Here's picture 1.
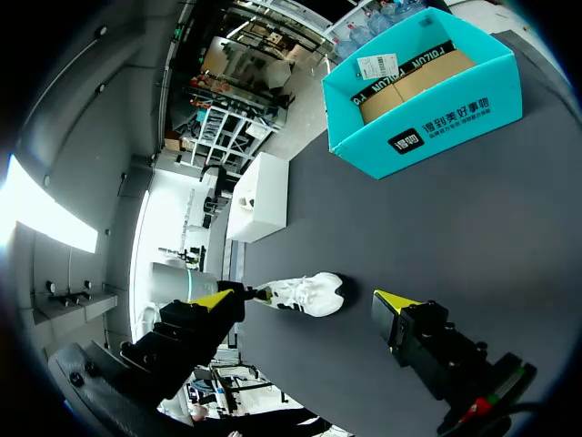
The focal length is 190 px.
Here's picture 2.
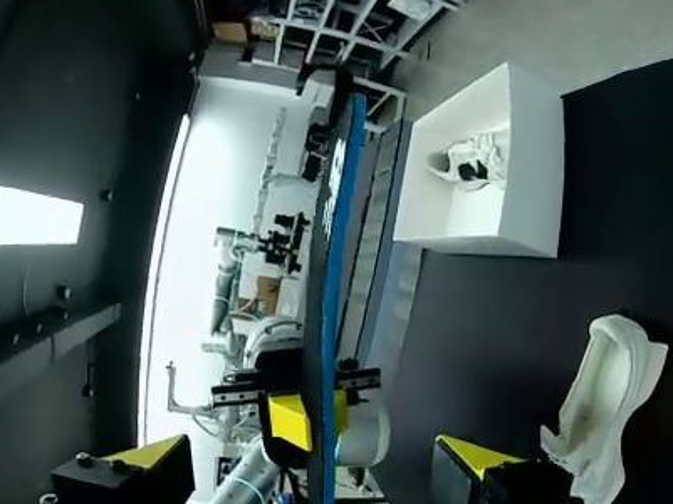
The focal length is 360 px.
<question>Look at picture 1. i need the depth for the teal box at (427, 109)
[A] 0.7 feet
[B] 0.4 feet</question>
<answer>[A]</answer>
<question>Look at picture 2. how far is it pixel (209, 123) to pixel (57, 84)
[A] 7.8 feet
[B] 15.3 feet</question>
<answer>[A]</answer>
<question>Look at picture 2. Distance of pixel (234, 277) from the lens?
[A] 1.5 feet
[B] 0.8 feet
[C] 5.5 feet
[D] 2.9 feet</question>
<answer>[C]</answer>
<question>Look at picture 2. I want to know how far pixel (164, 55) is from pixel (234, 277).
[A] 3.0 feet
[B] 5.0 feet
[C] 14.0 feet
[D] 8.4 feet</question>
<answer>[C]</answer>
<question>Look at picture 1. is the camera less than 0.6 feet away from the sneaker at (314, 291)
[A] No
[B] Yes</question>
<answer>[A]</answer>
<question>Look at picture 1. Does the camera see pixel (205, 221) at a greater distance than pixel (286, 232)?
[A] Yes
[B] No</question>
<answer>[A]</answer>
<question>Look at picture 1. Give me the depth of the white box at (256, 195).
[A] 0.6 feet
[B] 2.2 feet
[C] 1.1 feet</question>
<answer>[B]</answer>
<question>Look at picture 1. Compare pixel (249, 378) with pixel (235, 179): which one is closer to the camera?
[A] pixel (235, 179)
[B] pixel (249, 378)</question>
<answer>[B]</answer>
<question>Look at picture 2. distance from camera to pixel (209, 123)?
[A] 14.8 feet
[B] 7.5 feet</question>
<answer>[A]</answer>
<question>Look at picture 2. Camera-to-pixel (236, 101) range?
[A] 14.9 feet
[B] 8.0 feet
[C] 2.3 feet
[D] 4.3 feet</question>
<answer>[A]</answer>
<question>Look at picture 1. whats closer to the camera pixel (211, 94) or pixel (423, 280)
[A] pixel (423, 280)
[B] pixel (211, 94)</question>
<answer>[A]</answer>
